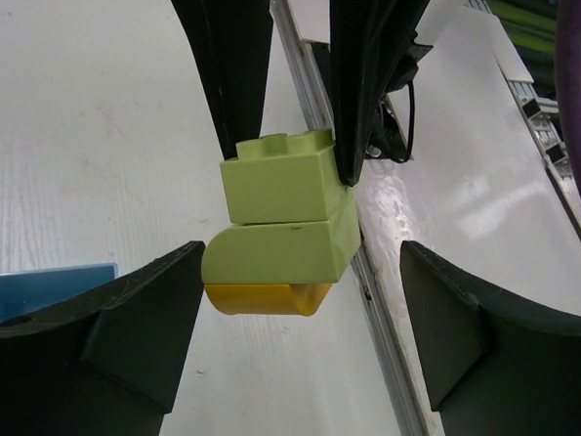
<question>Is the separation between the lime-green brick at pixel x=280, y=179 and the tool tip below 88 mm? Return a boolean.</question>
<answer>True</answer>
